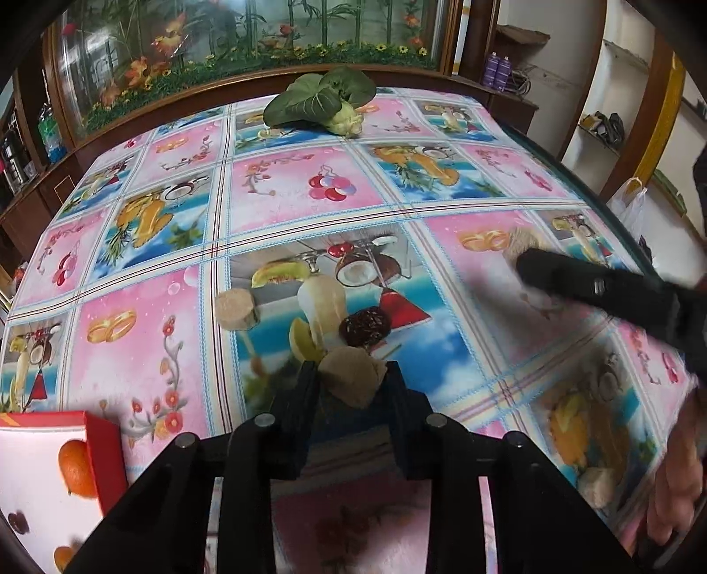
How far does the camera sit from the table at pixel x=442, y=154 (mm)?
280 mm

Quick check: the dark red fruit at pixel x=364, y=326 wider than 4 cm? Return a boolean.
false

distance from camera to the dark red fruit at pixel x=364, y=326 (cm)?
13.1 cm

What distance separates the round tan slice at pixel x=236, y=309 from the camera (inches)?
5.3 in

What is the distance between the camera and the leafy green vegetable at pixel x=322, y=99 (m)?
0.253 m

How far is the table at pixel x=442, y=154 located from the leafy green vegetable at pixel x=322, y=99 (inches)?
6.1 in

